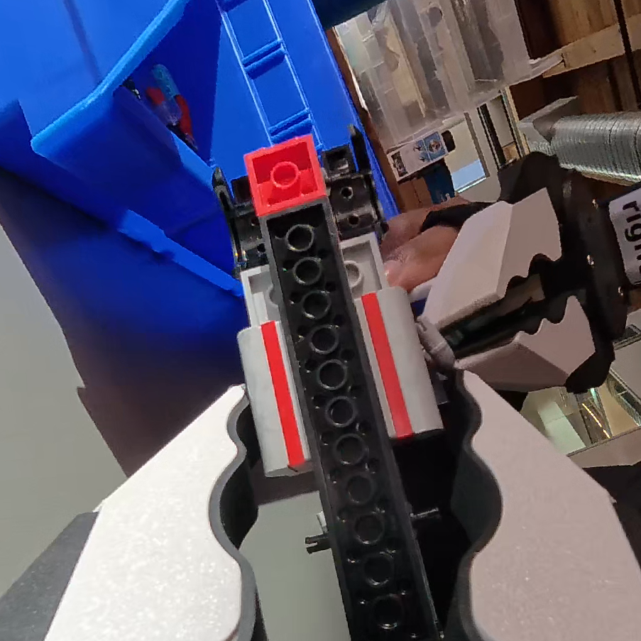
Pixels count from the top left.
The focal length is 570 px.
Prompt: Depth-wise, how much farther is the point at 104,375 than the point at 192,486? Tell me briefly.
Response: Roughly 9.7 cm.

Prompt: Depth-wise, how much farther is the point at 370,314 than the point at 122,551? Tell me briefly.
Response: Roughly 4.0 cm.

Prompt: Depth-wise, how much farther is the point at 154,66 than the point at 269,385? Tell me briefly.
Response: Roughly 27.7 cm.

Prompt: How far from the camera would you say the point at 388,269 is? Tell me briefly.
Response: Maybe 22.4 cm.

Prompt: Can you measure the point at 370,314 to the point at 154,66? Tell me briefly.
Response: Around 32.9 cm, point to point.

